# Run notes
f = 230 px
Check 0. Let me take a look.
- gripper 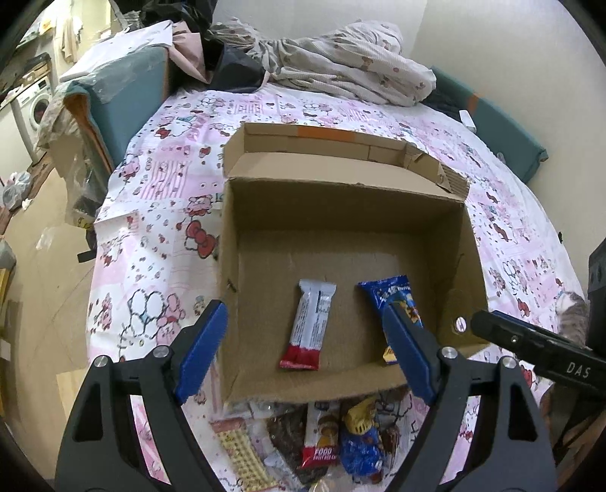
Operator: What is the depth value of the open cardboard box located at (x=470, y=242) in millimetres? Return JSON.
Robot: {"estimate_mm": 234}
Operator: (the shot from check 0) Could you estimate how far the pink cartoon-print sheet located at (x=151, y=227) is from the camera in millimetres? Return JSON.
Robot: {"estimate_mm": 293}
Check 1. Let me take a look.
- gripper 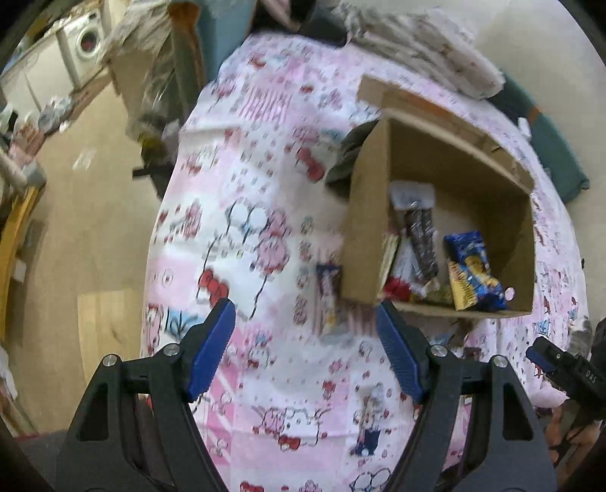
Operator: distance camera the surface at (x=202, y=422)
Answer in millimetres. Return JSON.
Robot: {"estimate_mm": 165}
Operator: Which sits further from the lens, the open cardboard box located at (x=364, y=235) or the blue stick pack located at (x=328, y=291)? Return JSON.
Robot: {"estimate": "blue stick pack"}
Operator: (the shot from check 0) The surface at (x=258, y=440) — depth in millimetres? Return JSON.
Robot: {"estimate_mm": 176}
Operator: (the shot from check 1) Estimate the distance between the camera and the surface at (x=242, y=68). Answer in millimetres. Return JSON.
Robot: {"estimate_mm": 388}
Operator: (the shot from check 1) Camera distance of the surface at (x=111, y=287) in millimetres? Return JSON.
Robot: {"estimate_mm": 599}
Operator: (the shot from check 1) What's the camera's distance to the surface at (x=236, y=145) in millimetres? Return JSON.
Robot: {"estimate_mm": 313}
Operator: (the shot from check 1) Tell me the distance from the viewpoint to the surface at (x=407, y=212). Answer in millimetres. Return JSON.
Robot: {"estimate_mm": 275}
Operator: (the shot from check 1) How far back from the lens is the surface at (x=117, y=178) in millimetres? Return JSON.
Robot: {"estimate_mm": 749}
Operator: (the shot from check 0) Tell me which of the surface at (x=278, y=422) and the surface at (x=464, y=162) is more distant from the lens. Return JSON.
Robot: {"estimate": "surface at (x=464, y=162)"}
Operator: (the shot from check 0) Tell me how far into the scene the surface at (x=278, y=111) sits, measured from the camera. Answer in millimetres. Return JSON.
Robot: {"estimate_mm": 597}
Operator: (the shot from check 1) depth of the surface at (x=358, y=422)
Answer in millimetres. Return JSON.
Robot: {"estimate_mm": 195}
